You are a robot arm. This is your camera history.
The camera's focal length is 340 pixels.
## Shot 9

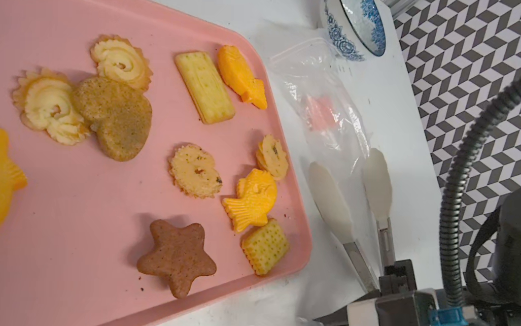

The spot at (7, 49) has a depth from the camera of 22.2 cm.
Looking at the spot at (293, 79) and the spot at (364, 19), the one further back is the spot at (364, 19).
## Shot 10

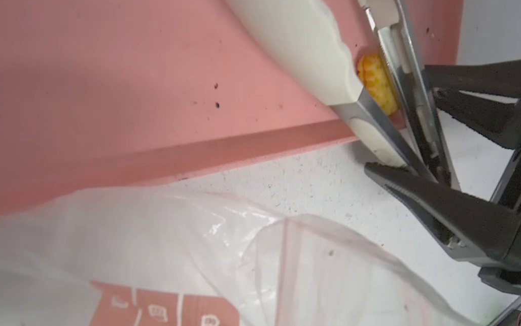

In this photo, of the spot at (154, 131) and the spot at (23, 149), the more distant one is the spot at (154, 131).
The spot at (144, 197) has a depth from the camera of 13.5 cm.
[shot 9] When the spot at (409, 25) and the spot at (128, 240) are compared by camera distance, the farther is the spot at (409, 25).
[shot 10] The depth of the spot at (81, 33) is 11.9 cm.
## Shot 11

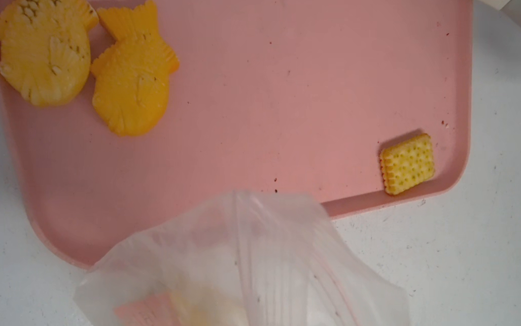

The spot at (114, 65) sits 17.5 cm from the camera.
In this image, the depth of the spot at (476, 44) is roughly 31.1 cm.
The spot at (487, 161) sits 32.4 cm from the camera.
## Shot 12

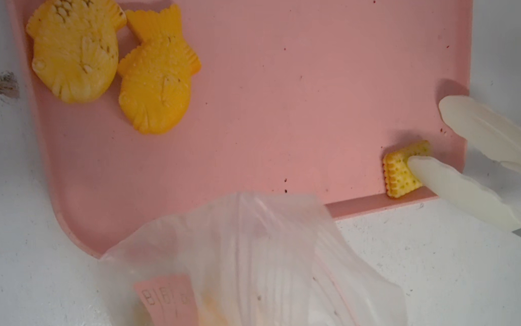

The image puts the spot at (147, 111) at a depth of 18.1 cm.
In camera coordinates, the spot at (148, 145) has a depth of 19.6 cm.
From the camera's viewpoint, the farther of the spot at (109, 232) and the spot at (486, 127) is the spot at (486, 127).
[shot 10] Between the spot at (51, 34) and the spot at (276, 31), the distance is 7.9 cm.
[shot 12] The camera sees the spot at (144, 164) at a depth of 19.5 cm.
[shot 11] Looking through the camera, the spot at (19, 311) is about 16.4 cm away.
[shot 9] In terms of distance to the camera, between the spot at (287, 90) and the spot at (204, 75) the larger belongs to the spot at (287, 90).
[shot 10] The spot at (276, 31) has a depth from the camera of 14.8 cm.
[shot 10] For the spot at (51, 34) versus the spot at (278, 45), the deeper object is the spot at (278, 45).
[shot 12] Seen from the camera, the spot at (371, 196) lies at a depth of 27.1 cm.
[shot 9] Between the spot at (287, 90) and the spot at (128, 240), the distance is 27.2 cm.
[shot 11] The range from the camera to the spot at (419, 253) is 28.8 cm.
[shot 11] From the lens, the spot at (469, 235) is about 31.5 cm away.
